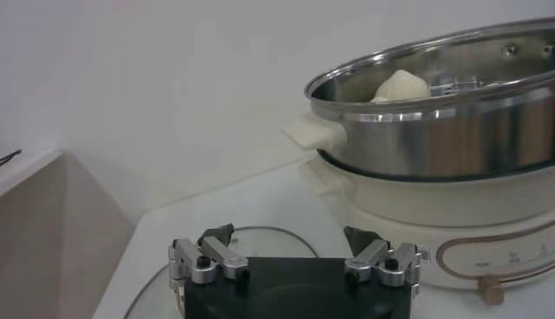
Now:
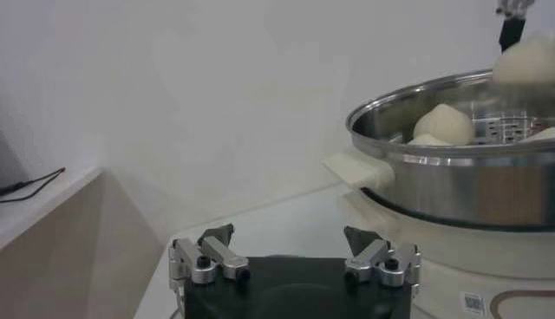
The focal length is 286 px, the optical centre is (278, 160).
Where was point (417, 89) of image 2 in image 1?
[376, 58]
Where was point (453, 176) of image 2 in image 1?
[403, 131]
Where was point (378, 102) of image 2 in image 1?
[338, 71]
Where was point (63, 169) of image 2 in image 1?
[19, 151]
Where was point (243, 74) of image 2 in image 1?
[206, 47]
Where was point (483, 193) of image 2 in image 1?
[428, 146]
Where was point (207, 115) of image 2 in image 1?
[171, 91]
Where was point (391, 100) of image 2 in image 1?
[351, 68]
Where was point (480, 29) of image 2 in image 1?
[442, 1]
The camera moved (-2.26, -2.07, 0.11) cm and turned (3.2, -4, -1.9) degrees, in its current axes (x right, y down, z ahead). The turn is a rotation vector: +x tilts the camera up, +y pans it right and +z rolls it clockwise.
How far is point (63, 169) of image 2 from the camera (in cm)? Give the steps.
Same point in image 1: (19, 151)
Lens distortion: small
Without the rotation = (19, 151) rotated by (-3.2, 4, 1.9) degrees = (54, 159)
Parallax in y = 159 − 169 = -10 px
Pixels from centre = 159 − 160 = -1 px
Depth = (focal length × move down − pixels from centre × move ahead) ÷ parallax = (286 × (-2.07) − (-1) × 0.11) ÷ (-10) = (-592.02 − (-0.11)) ÷ (-10) = -591.91 ÷ (-10) = 59.2 cm
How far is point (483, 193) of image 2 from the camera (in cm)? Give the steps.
Same point in image 1: (428, 146)
Lens distortion: small
Without the rotation = (428, 146) rotated by (-3.2, 4, 1.9) degrees = (454, 167)
Parallax in x = 454 − 483 = -29 px
Pixels from centre = 454 − 278 = 176 px
Depth = (focal length × move right − pixels from centre × move ahead) ÷ parallax = (286 × (-2.26) − 176 × 0.11) ÷ (-29) = (-646.36 − 19.36) ÷ (-29) = -665.72 ÷ (-29) = 23.0 cm
